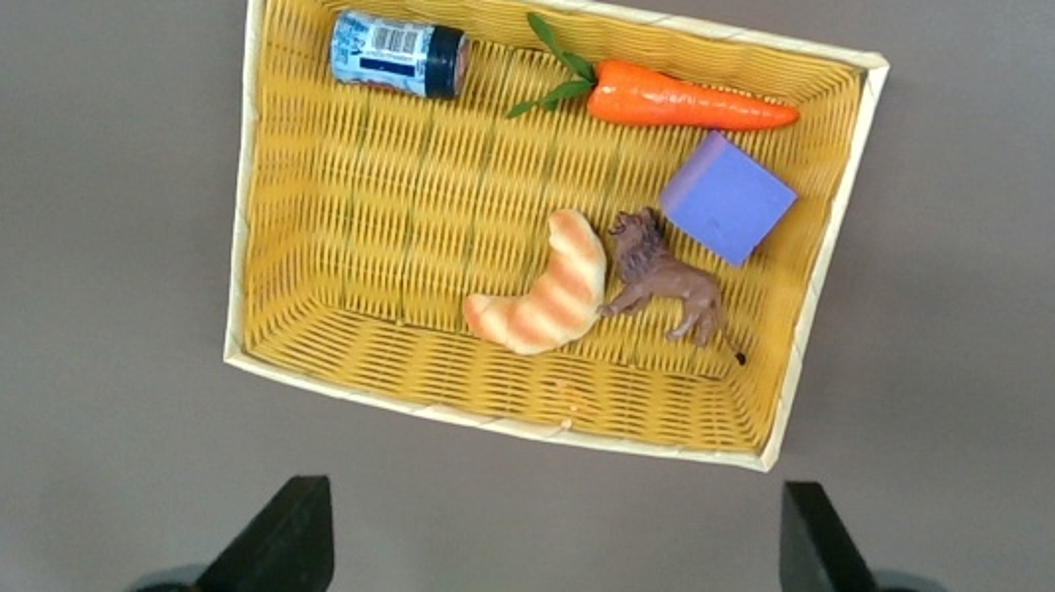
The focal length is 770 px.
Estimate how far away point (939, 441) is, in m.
0.595
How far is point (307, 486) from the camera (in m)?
0.141
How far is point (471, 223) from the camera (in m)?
0.557
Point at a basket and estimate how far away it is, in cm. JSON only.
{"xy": [388, 206], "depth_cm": 55.4}
